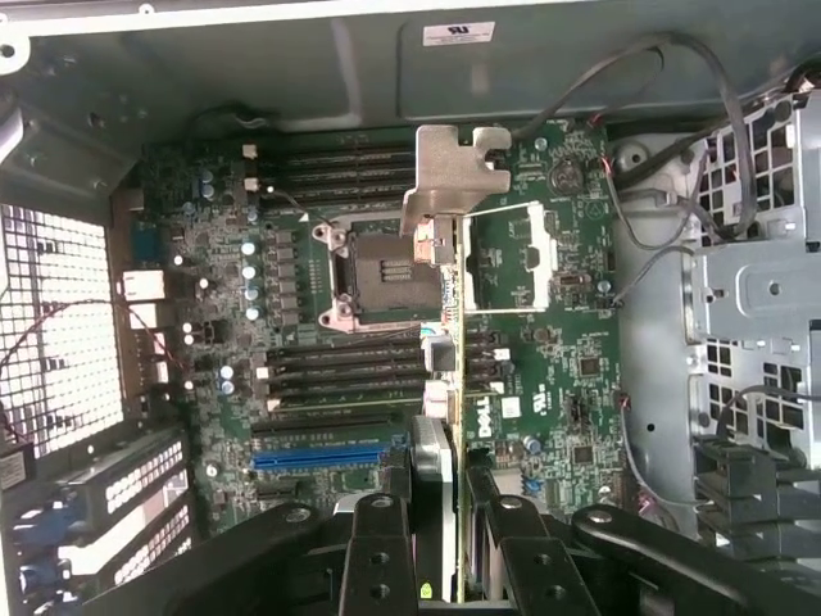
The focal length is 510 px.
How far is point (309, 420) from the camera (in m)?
0.322
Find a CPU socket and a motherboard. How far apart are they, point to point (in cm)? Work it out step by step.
CPU socket: at (382, 291), depth ≈ 32.4 cm
Motherboard: at (314, 330), depth ≈ 32.6 cm
Offset across the image ≈ 5.0 cm
Depth offset = 32.6 − 32.4 = 0.2 cm
Distance = √(offset across the image² + depth offset²) = √(5.0² + 0.2²) = 5.0 cm
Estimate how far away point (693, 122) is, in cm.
34.0
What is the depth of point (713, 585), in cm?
7.9
